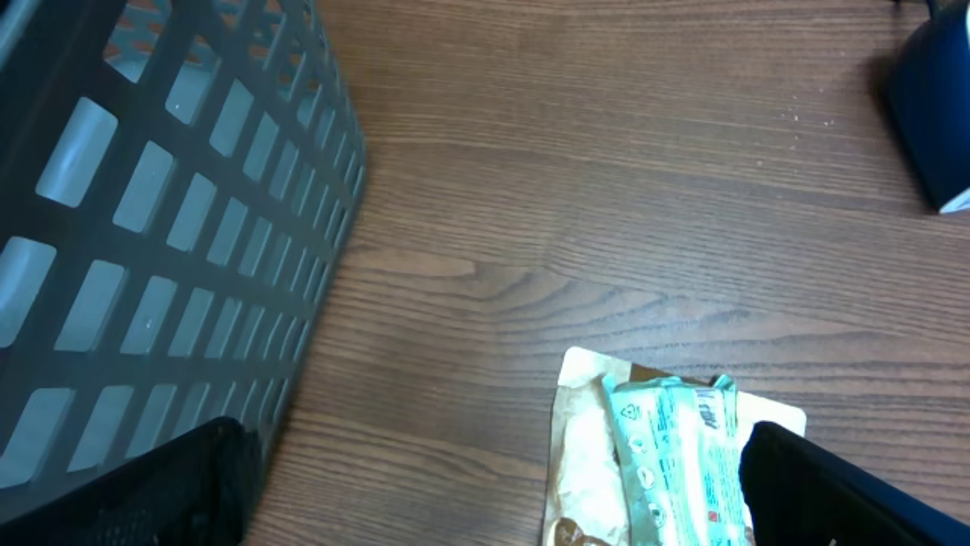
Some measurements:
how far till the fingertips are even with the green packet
149 millimeters.
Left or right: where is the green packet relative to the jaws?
Right.
